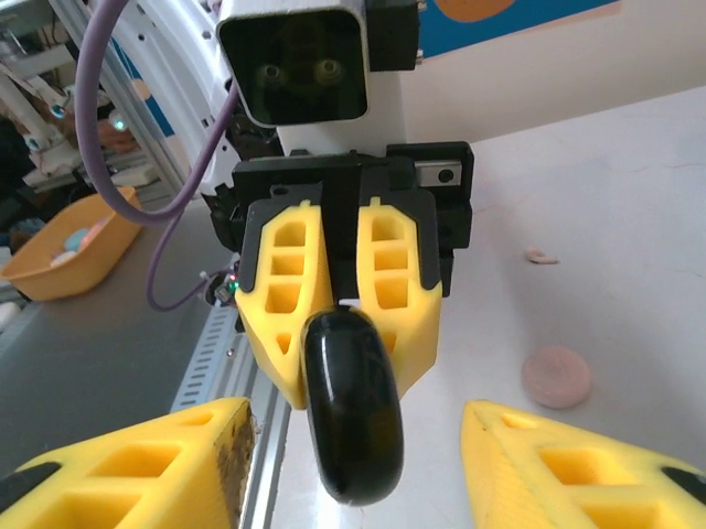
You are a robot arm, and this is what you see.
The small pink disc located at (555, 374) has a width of 4.8 cm.
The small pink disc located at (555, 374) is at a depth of 32.4 cm.
